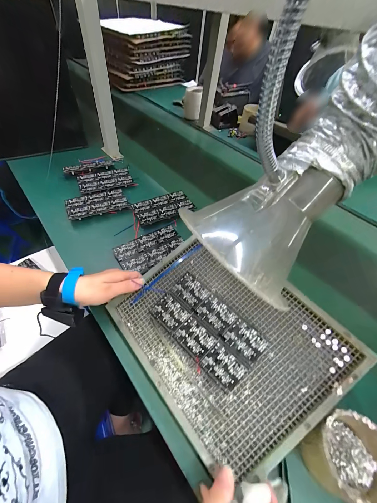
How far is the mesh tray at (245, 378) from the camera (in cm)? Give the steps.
Edges: (150, 269), (311, 431)
Real size ≈ 34.0 cm
Apparent size = √((311 - 150)² + (431 - 269)²) = 228 px
Focal length ≈ 210 px
Depth = focal length · real size / apparent size = 210 · 34.0 / 228 = 31.3 cm
